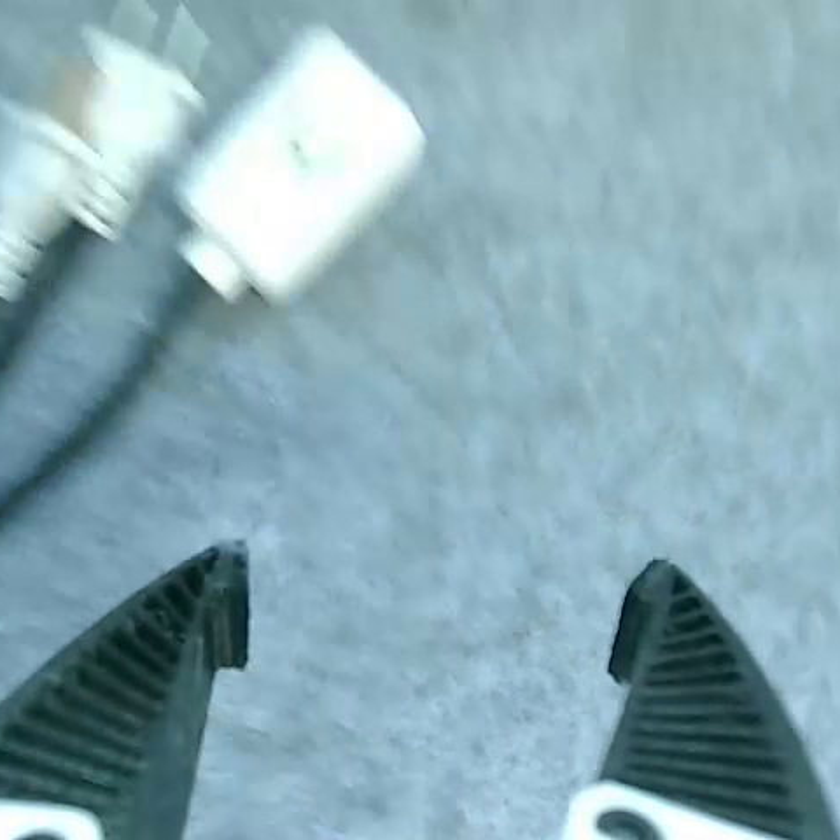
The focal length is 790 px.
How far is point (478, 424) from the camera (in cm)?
18.5
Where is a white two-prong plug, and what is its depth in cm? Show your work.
Position in the image: (69, 158)
Edge pixels: (26, 108), (144, 187)
Size in the image = sqrt((144 - 26)^2 + (187 - 108)^2) = 142 px
True size: about 3.2 cm
Distance from the camera = focal length * true size / size in the image = 790 * 3.2 / 142 = 17.8 cm
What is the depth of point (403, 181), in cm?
19.1
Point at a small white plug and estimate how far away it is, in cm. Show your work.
Position in the image: (326, 140)
Edge pixels: (205, 277), (378, 80)
Size in the image = sqrt((378 - 205)^2 + (277 - 80)^2) = 262 px
True size: about 5.6 cm
Distance from the camera = focal length * true size / size in the image = 790 * 5.6 / 262 = 16.9 cm
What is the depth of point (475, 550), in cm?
18.2
